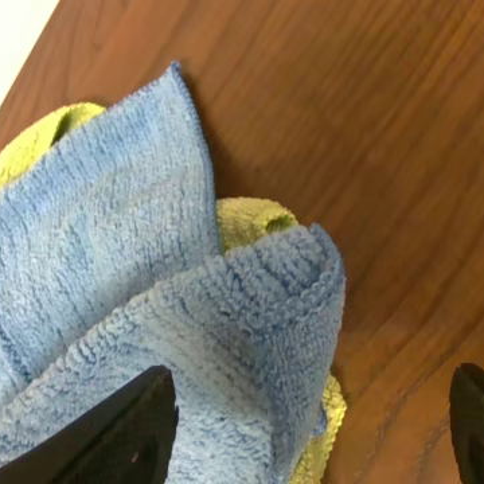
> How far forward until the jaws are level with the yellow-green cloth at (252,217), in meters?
0.057 meters forward.
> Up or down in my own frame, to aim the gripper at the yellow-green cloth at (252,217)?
Up.
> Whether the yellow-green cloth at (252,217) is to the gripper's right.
no
